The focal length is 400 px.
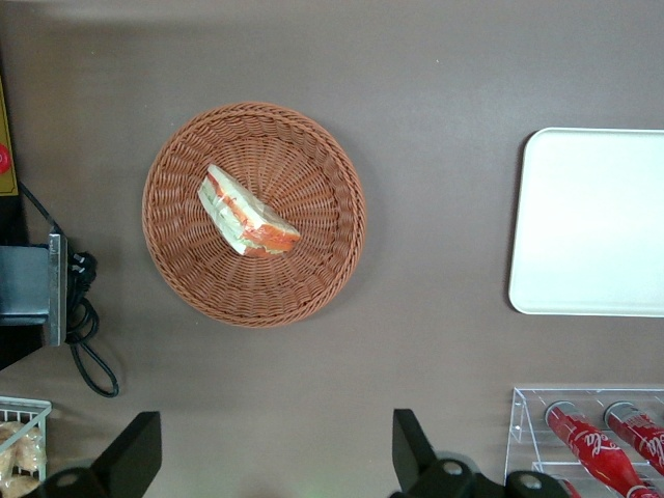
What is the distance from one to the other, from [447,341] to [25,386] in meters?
0.668

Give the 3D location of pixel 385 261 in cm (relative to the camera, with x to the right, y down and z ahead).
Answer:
(7.4, 1.1, 59.1)

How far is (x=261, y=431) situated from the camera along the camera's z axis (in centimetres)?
64.6

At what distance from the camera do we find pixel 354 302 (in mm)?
603

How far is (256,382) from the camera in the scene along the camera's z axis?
630 millimetres

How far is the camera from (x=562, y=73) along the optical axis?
0.539 m

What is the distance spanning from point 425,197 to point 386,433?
14.88 inches

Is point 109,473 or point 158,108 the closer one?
point 109,473

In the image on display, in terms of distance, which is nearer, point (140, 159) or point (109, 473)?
point (109, 473)

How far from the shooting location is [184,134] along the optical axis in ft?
1.649

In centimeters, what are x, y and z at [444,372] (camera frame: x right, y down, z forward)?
(17.0, 18.5, 62.3)

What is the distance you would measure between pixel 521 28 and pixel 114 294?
68.6cm

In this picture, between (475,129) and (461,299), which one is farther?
(461,299)

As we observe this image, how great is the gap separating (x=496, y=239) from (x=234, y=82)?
0.428 meters

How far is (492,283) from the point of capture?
0.595 metres

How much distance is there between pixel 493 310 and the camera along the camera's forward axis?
603 millimetres

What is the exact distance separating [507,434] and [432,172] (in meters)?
0.434

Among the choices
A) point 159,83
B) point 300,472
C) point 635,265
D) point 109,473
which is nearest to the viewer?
point 109,473

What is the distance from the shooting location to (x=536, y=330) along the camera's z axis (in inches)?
23.94

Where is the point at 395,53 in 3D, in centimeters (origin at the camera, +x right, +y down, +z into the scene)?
(8.2, -26.9, 53.6)

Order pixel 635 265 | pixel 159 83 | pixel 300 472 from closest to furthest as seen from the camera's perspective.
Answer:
pixel 159 83, pixel 635 265, pixel 300 472

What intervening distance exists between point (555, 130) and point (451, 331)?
1.050ft

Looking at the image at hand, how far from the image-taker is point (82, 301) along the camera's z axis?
59.6 cm
